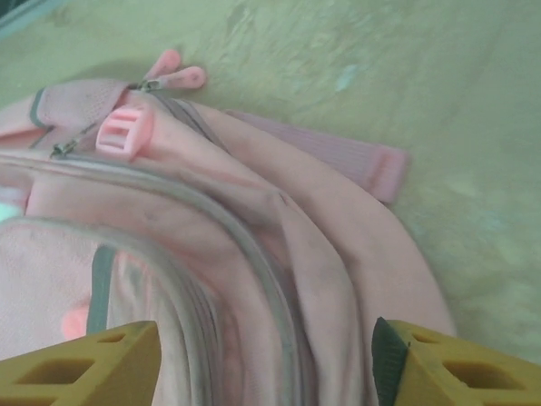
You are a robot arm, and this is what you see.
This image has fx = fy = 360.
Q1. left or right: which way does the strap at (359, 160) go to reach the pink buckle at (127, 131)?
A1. Left.

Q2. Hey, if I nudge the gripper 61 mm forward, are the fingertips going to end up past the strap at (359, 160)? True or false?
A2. False.

